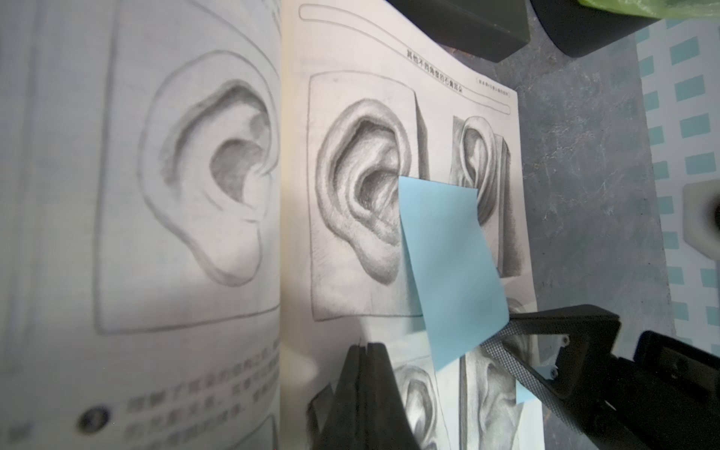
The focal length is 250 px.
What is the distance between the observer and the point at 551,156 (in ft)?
0.782

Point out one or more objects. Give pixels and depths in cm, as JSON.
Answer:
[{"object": "note", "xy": [448, 264], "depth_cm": 13.2}]

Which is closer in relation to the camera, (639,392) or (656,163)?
(639,392)

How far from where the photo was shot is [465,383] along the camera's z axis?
14.0cm

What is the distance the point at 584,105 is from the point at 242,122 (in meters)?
0.372

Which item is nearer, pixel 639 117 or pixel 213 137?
pixel 213 137

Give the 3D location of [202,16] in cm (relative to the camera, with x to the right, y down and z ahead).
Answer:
(-4.2, -4.9, 6.5)

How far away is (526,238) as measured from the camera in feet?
0.625

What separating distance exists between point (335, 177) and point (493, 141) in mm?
130

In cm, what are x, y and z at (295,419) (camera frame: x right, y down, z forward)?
(-2.3, 6.5, 8.7)

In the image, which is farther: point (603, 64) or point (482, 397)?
point (603, 64)

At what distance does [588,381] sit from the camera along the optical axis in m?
0.143

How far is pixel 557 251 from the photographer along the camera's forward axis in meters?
0.230

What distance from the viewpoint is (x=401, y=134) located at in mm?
122

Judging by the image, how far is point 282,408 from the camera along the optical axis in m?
0.085

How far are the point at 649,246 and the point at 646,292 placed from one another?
0.071 m

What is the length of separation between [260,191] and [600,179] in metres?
0.382

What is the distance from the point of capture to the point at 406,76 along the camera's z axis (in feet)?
0.422
